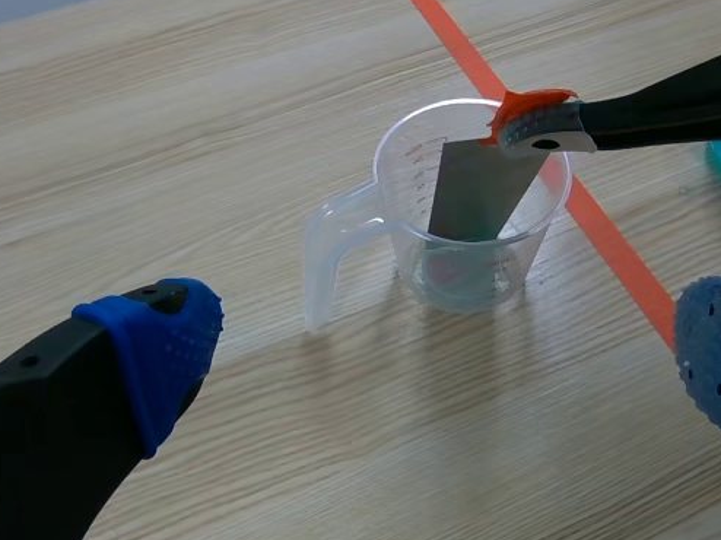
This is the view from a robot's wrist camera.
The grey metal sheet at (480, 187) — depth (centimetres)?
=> 27.0 centimetres.
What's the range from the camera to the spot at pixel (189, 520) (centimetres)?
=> About 28.6 centimetres from the camera.
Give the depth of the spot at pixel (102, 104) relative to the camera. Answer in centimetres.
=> 45.1 centimetres, roughly.
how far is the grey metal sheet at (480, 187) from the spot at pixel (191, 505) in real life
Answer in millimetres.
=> 212 millimetres
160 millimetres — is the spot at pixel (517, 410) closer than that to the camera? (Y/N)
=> N
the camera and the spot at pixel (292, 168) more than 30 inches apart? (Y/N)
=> N
